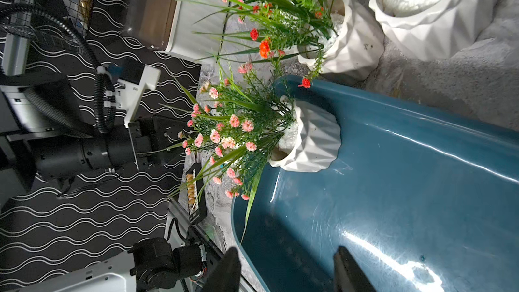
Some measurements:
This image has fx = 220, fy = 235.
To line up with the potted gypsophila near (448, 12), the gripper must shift right.
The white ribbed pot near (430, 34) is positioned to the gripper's right.
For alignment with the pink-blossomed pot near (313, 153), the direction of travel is right.
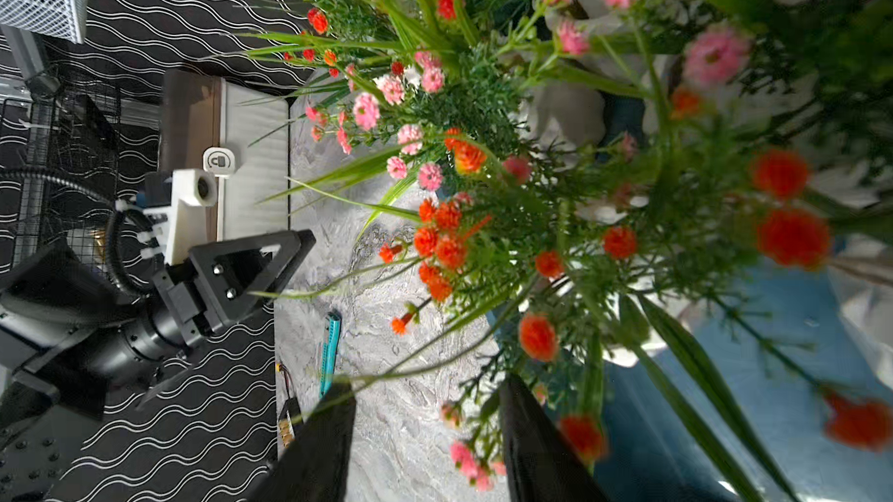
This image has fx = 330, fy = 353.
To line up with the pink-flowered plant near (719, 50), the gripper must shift right.
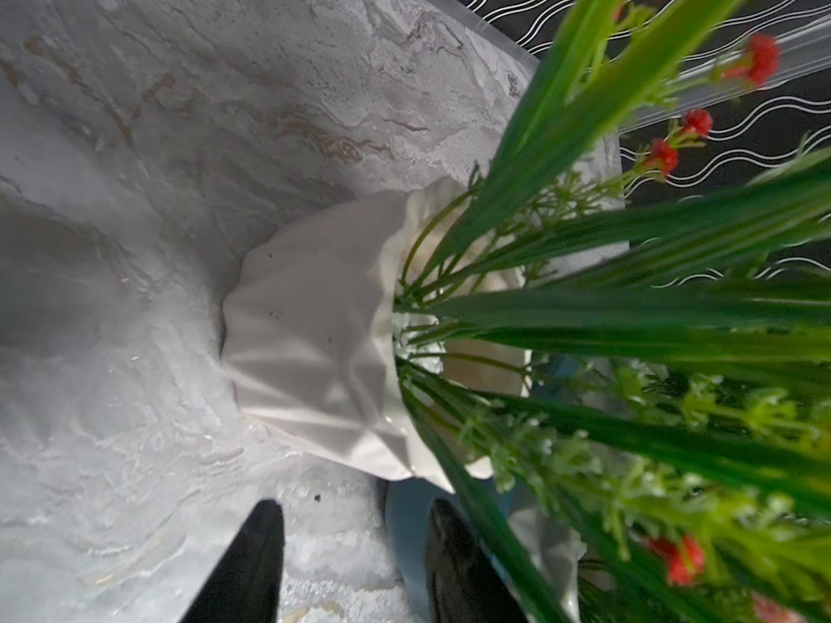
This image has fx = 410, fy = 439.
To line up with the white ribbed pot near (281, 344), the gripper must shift left.
